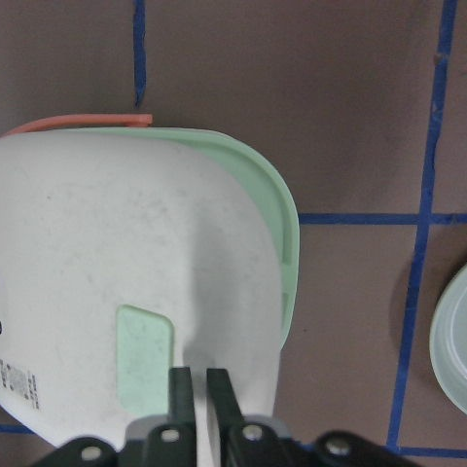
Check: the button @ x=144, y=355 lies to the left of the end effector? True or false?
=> true
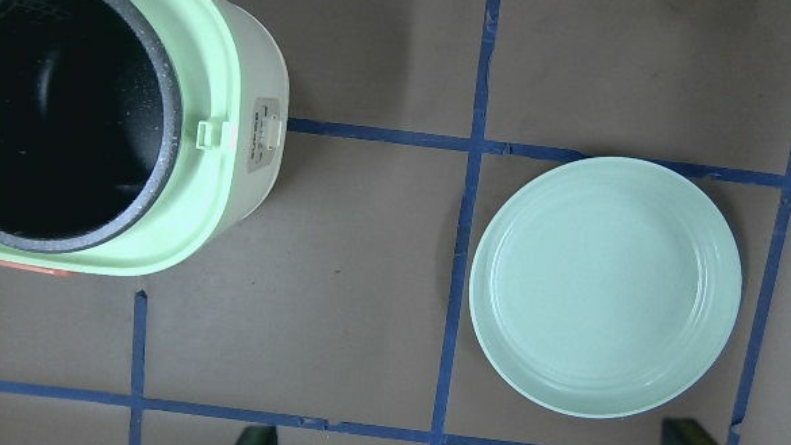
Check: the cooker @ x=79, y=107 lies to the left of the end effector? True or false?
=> true
